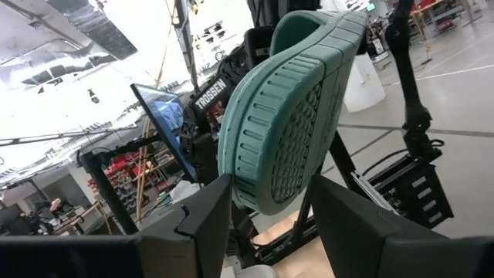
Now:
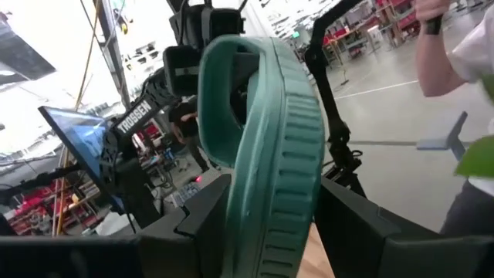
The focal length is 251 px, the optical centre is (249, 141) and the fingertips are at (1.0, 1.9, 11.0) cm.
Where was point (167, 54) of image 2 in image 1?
[248, 36]
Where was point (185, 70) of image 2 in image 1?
[265, 50]
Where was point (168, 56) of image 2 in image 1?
[250, 38]
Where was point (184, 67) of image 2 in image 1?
[263, 48]
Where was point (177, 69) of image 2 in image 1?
[258, 50]
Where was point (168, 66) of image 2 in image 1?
[249, 47]
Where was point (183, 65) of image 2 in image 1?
[263, 45]
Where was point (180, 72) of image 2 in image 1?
[260, 52]
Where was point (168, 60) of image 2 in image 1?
[249, 41]
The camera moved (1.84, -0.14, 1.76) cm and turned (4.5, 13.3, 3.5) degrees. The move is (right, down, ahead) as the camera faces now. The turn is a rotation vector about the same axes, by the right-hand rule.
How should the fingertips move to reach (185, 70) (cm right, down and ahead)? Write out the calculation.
Same point in image 1: (265, 50)
Lens distortion: small
With the camera's turn undone = (265, 50) rotated by (-4.5, -13.3, -3.5) degrees = (202, 72)
Parallax in x = 202 - 185 = 17 px
Pixels from centre = 202 - 249 = -47 px
Depth = (focal length * move right - pixels from centre * move ahead) / parallax = (251 * 1.84 - (-47) * 1.76) / 17 = (461.84 - (-82.72)) / 17 = 544.56 / 17 = 32.0 cm
Right of the camera = (x - centre x) * depth / focal length = (185 - 249) * 32.0 / 251 = -8.2 cm
Down from the camera = (y - centre y) * depth / focal length = (70 - 141) * 32.0 / 251 = -9.1 cm
Offset = (right, down, depth) - fingertips = (-8.2, -9.1, 32.0) - (1.0, 1.9, 11.0) = (-9.2, -11.0, 21.0) cm
Between the fingers? no
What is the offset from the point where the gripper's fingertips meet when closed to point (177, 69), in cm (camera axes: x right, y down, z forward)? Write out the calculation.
Same point in image 1: (258, 50)
Lens distortion: small
With the camera's turn undone = (258, 50) rotated by (-4.5, -13.3, -3.5) degrees = (195, 72)
Parallax in x = 195 - 177 = 18 px
Pixels from centre = 195 - 249 = -54 px
Depth = (focal length * move right - pixels from centre * move ahead) / parallax = (251 * 1.84 - (-54) * 1.76) / 18 = (461.84 - (-95.04)) / 18 = 556.88 / 18 = 30.9 cm
Right of the camera = (x - centre x) * depth / focal length = (177 - 249) * 30.9 / 251 = -8.9 cm
Down from the camera = (y - centre y) * depth / focal length = (69 - 141) * 30.9 / 251 = -8.9 cm
Offset = (right, down, depth) - fingertips = (-8.9, -8.9, 30.9) - (1.0, 1.9, 11.0) = (-9.9, -10.8, 19.9) cm
Between the fingers? no
